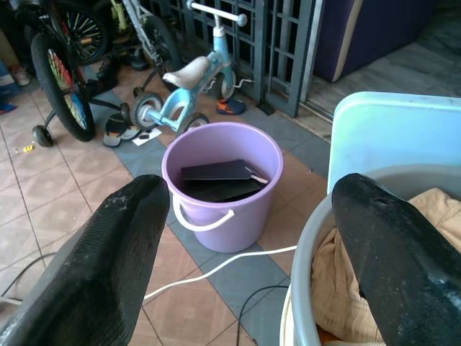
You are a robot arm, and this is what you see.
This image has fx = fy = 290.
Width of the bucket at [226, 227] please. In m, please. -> 0.295
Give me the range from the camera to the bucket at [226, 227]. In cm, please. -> 75.2
